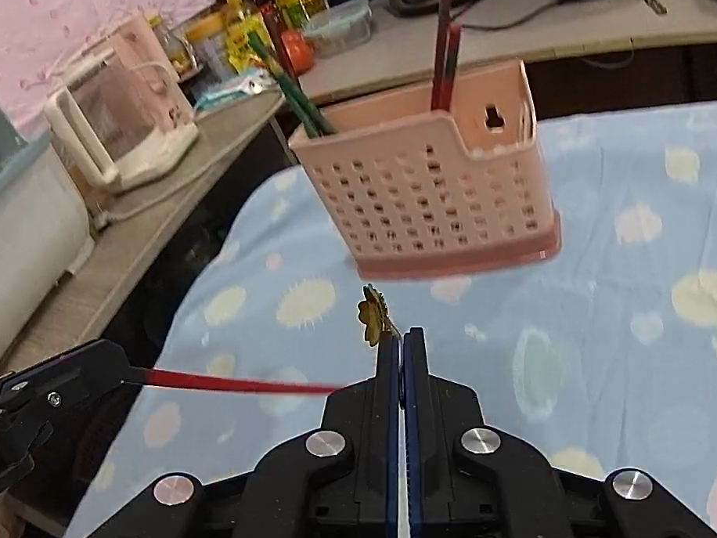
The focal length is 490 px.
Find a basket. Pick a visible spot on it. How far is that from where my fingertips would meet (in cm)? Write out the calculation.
Where the fingertips would meet: pixel (404, 361), depth: about 12.9 cm
Basket: pixel (425, 193), depth: about 36.5 cm
Forward = object depth - fingertip depth = 36.5 - 12.9 = 23.6 cm
Right of the fingertips: about 1.8 cm
Down from the fingertips: about -6.2 cm
Straight-line distance = sqrt(forward^2 + right^2 + down^2) = sqrt(23.6^2 + 1.8^2 + (-6.2)^2) = 24.5 cm
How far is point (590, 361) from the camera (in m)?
0.296
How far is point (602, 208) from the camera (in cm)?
39.8
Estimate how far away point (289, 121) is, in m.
0.914
